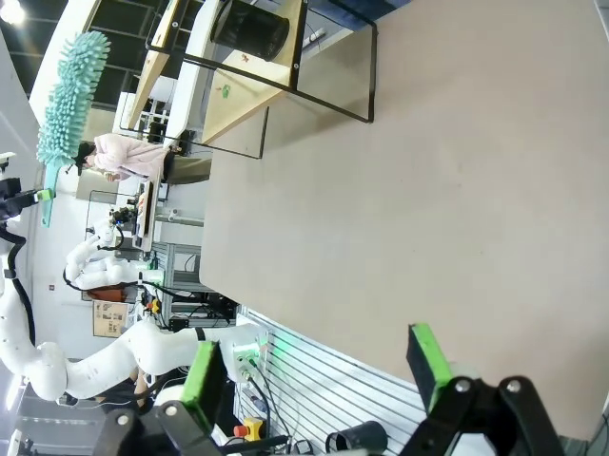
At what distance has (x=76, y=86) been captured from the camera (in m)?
0.522

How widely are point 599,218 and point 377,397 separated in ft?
1.768

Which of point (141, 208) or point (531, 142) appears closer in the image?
point (531, 142)

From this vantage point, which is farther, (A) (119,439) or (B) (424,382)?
(B) (424,382)

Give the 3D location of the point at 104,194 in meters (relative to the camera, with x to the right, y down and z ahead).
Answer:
(-3.417, -0.694, 5.121)

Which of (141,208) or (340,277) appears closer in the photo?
(340,277)

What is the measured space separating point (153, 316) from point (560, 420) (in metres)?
2.632

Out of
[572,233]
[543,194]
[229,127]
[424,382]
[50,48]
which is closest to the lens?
[424,382]

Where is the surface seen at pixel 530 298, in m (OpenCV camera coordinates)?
(0.236, 0.067, 0.301)

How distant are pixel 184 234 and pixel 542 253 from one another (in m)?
3.549

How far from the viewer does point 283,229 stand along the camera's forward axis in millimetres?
732

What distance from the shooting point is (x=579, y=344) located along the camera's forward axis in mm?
246

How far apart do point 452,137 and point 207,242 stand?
0.919 m

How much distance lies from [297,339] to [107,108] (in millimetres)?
5535

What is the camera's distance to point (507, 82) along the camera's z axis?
334 millimetres

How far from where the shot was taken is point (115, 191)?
5234 millimetres

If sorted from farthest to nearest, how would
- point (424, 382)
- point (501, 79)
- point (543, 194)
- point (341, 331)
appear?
point (341, 331)
point (501, 79)
point (543, 194)
point (424, 382)

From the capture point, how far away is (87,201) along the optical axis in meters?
4.918

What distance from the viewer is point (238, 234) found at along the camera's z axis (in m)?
0.930

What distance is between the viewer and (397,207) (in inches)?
18.71

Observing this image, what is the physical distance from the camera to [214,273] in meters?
1.057

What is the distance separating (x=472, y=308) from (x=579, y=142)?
22.3 centimetres

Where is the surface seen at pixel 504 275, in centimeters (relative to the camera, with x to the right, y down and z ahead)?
(21.9, 4.4, 33.0)
